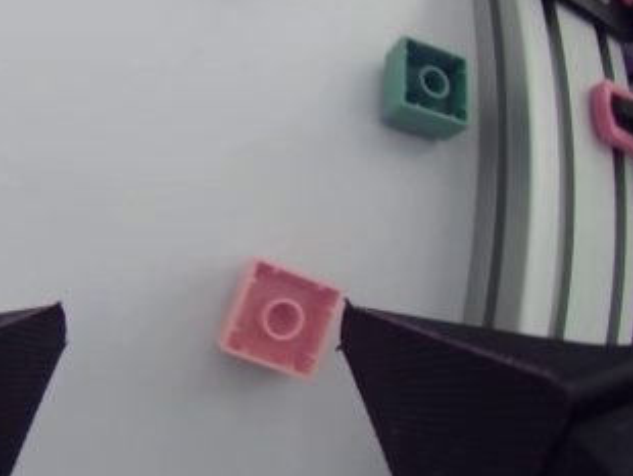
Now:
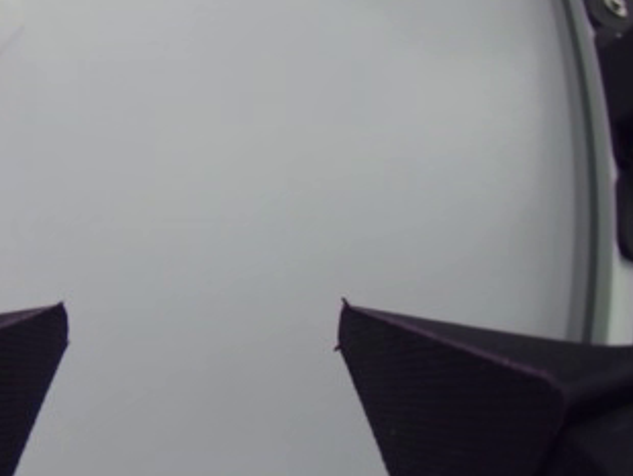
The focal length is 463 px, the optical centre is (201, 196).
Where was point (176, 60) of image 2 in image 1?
out of view
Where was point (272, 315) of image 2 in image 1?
[184, 15]
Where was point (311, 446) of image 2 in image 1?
[237, 140]
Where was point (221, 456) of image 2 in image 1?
[137, 158]
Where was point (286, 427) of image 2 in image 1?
[208, 121]
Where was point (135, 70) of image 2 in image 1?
out of view
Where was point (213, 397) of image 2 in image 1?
[125, 94]
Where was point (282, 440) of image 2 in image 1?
[205, 134]
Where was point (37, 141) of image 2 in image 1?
out of view
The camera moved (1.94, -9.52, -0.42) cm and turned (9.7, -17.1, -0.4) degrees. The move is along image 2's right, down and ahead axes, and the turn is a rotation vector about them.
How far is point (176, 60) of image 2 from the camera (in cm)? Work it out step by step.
Match in image 1: out of view, so can't triangulate
Depth ≈ 25.6 cm
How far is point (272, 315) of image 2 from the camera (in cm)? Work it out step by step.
Match in image 1: (184, 15)
Lens distortion: too large to triangulate
Depth ≈ 19.3 cm
